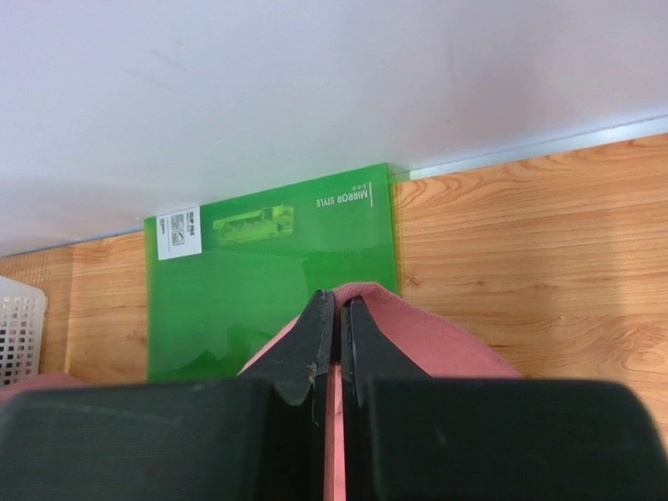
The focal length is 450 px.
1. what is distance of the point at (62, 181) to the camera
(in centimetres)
41.2 cm
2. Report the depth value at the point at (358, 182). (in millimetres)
405 mm
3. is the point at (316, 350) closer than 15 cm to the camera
yes
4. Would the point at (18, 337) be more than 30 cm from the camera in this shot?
yes
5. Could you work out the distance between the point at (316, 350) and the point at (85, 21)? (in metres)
0.207 m
